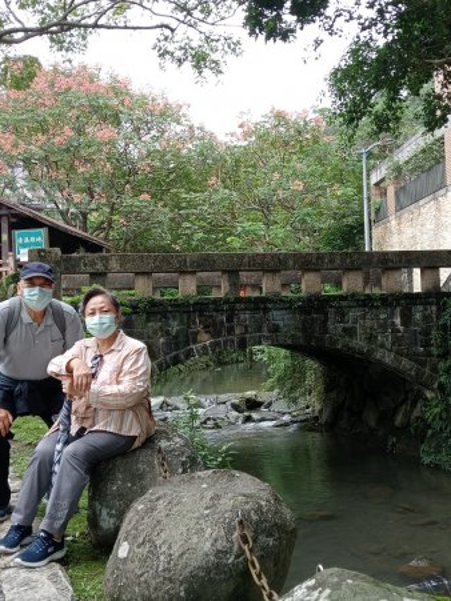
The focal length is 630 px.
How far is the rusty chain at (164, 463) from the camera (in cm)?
409.8
